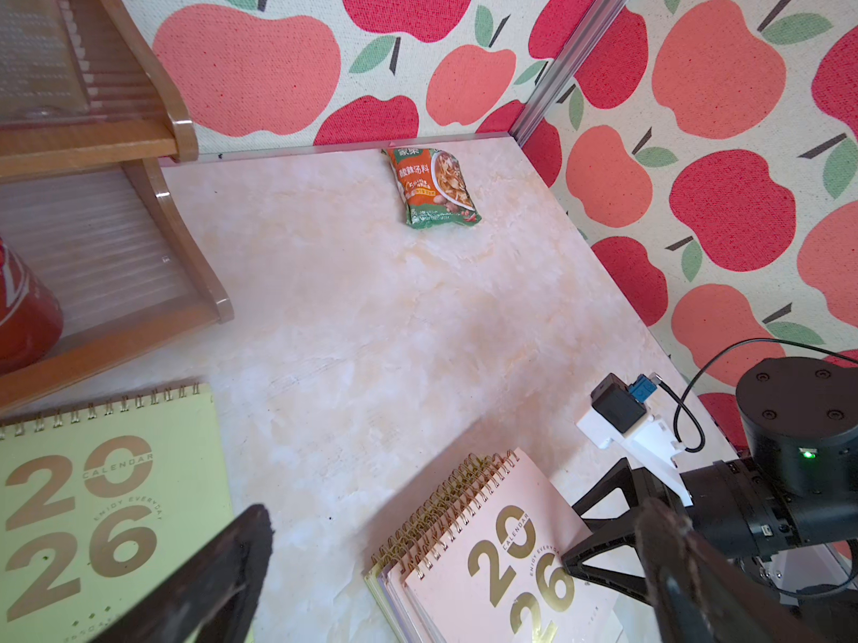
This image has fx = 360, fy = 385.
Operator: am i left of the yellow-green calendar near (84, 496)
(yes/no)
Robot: No.
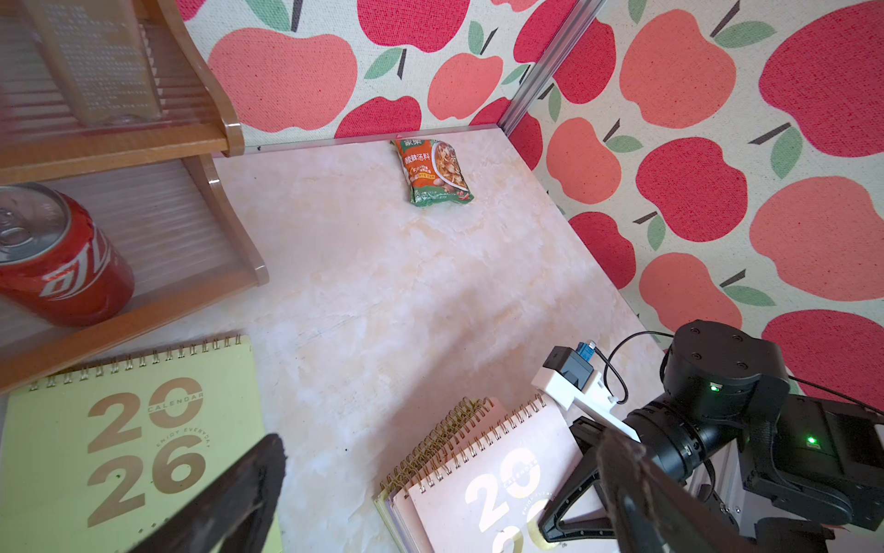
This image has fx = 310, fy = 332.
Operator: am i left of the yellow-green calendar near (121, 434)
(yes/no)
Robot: No.
